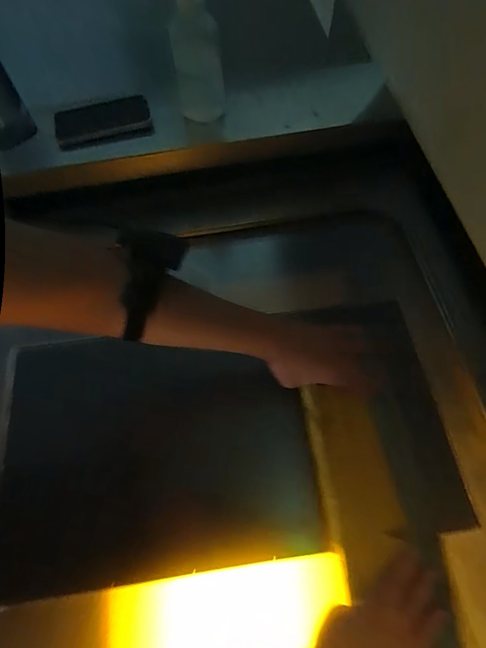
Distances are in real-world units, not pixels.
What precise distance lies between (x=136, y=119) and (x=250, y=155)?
0.184 meters

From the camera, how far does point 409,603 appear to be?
1.415 ft

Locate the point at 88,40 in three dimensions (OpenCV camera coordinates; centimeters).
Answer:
(-30.3, -55.5, 78.6)

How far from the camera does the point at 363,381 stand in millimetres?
536

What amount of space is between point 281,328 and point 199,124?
0.350 m

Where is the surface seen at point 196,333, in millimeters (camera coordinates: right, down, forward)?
(-54, 11, 467)

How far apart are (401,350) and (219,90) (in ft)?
1.653

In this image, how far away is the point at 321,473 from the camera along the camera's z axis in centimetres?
49.9

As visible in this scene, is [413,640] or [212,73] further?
[212,73]

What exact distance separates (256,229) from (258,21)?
12.51 inches

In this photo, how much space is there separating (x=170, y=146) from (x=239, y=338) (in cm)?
33.9

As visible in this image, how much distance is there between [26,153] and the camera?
0.620 meters

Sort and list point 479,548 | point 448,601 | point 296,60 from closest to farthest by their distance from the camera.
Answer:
point 448,601 → point 479,548 → point 296,60

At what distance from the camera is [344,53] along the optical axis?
599mm

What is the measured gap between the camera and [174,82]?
0.718 meters

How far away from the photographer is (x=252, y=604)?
1.709ft

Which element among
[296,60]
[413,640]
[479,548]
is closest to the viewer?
[413,640]

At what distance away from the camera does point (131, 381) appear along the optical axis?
70.8 centimetres

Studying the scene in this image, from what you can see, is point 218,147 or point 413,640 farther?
point 218,147

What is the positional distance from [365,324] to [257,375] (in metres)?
0.227

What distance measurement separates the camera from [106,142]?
61.3cm

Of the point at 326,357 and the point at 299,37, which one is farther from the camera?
the point at 299,37

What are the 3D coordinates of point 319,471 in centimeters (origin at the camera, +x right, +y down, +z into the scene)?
(9.6, 18.4, 50.0)
